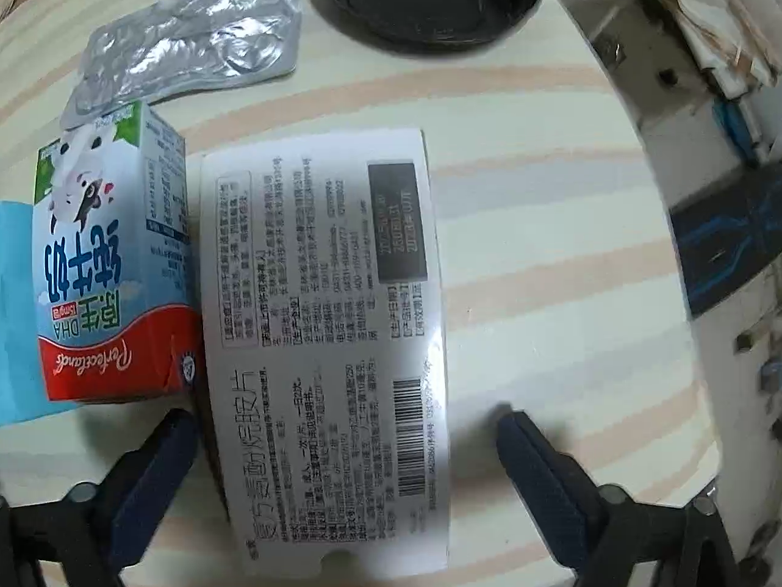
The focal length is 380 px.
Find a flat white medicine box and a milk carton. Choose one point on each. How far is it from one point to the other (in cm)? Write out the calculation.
Flat white medicine box: at (324, 332), depth ≈ 11.3 cm
Milk carton: at (111, 257), depth ≈ 8.6 cm
Offset in the image plane ≈ 6.0 cm
Depth offset = 11.3 - 8.6 = 2.7 cm
Distance = √(offset in the image plane² + depth offset²) = √(6.0² + 2.7²) = 6.6 cm
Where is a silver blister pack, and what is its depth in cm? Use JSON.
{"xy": [191, 38], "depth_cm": 11.9}
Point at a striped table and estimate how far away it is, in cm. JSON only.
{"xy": [562, 257], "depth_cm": 11.2}
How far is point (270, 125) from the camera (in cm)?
11.7
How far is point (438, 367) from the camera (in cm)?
11.1
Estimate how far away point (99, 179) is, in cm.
8.6
